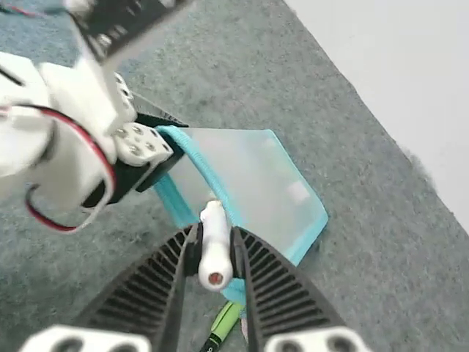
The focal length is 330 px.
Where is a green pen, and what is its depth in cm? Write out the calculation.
Position in the image: (223, 327)
Opposite edges: (212, 322), (228, 334)
Size in the image = √((228 − 212)² + (334 − 322)²) = 20 px
Physical size ≈ 1.7 cm
Distance from the camera = focal length × physical size ÷ size in the image = 330 × 1.7 ÷ 20 = 28.1 cm
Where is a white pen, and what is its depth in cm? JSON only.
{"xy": [212, 249], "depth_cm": 12.2}
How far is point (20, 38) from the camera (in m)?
0.353
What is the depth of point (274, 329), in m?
0.081
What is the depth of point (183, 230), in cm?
12.5
